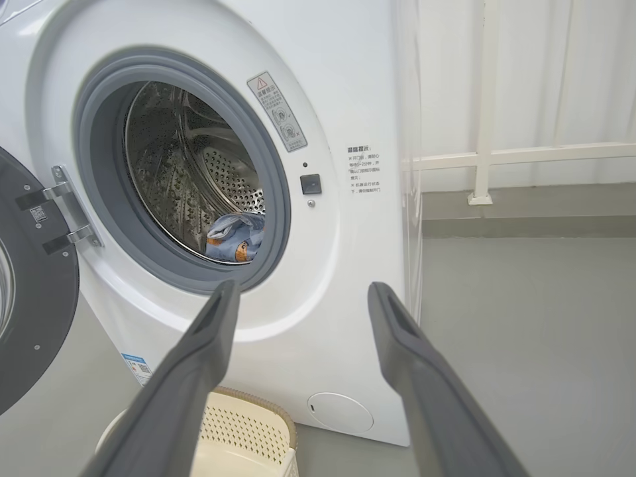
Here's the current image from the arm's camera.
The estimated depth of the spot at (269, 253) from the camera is 0.415 m.
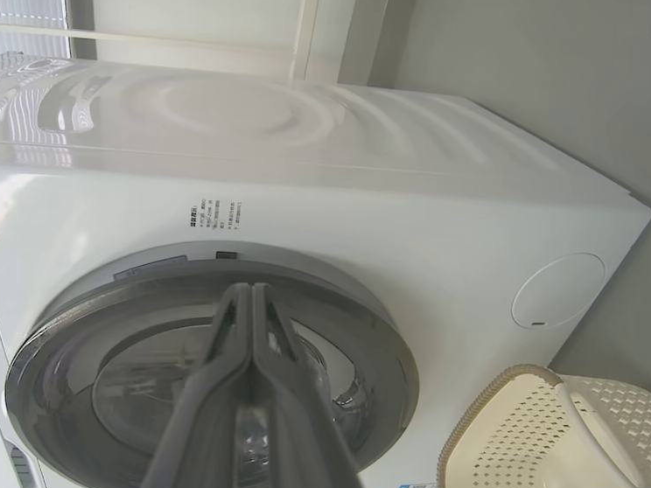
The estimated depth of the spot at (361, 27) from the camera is 1.065 m.
